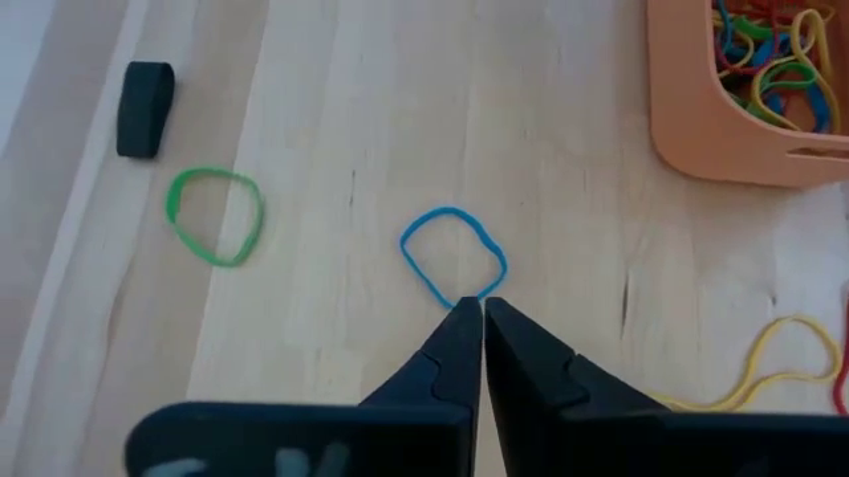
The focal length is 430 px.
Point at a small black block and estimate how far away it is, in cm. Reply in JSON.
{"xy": [149, 77], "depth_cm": 25.2}
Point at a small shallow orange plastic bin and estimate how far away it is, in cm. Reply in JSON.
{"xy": [718, 143], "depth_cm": 21.4}
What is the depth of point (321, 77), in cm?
27.4
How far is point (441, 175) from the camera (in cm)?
25.9
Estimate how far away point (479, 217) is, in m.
0.25
